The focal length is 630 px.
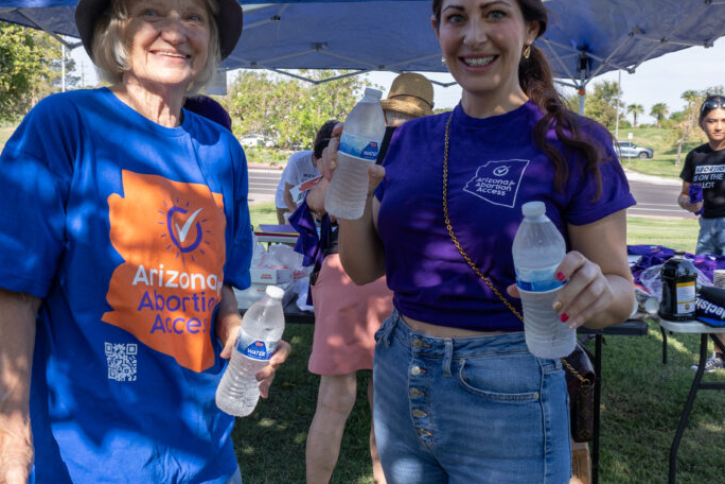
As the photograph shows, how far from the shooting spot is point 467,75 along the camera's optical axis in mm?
1531

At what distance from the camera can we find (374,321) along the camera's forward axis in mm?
2944

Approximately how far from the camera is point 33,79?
21.6 meters

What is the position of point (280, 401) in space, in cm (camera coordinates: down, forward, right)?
(115, 463, -59)

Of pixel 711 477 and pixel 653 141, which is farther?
pixel 653 141

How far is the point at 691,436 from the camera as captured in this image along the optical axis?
426cm

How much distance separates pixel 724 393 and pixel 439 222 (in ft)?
14.8

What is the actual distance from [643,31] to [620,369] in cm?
289

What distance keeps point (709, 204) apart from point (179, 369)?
5.02 metres

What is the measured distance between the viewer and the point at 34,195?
4.12 feet

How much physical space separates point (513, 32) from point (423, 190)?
43cm

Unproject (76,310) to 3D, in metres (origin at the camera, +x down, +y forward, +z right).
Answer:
(0.14, 1.32, -0.59)

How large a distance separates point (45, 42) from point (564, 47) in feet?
67.4

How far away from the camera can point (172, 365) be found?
1416 millimetres

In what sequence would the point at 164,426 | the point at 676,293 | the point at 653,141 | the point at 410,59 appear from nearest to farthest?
the point at 164,426
the point at 676,293
the point at 410,59
the point at 653,141

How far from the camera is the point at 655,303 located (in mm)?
3520

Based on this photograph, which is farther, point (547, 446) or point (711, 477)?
point (711, 477)

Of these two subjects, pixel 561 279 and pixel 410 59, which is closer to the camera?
pixel 561 279

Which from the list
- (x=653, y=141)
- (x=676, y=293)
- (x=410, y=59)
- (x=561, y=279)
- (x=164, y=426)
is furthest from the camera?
(x=653, y=141)

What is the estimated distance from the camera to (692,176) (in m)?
5.34

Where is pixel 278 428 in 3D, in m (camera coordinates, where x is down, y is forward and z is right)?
(1.21, 4.20, -0.55)

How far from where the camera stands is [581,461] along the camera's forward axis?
3.36 meters

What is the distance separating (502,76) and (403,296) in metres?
0.60
